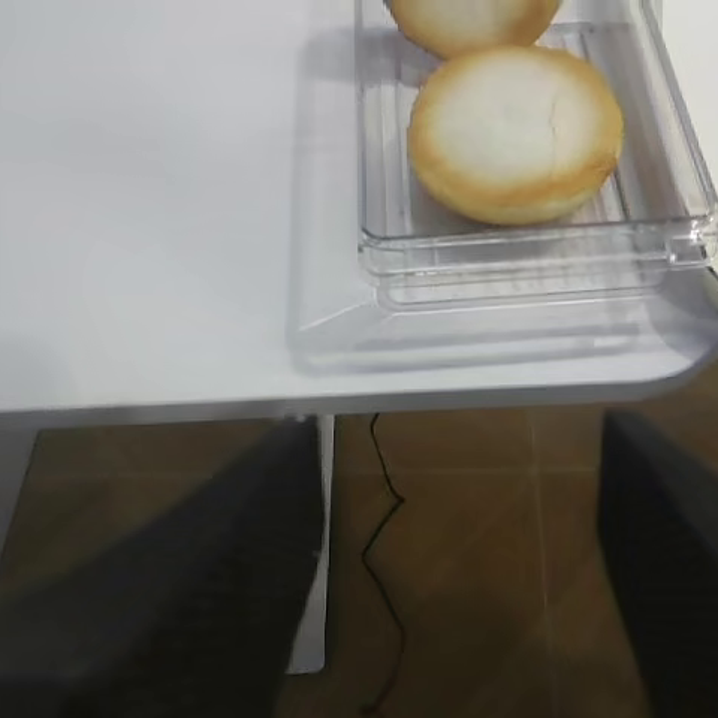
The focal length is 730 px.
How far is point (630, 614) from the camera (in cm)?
10.6
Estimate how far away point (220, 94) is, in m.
0.382
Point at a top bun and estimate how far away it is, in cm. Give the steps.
Pixel: (453, 29)
Edge pixels: (400, 29), (545, 29)
Span in the image = 545 − 400 = 145 px
Real span ≈ 7.3 cm
Depth = focal length × real span / span in the image = 730 × 7.3 / 145 = 36.8 cm
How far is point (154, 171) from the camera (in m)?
0.354
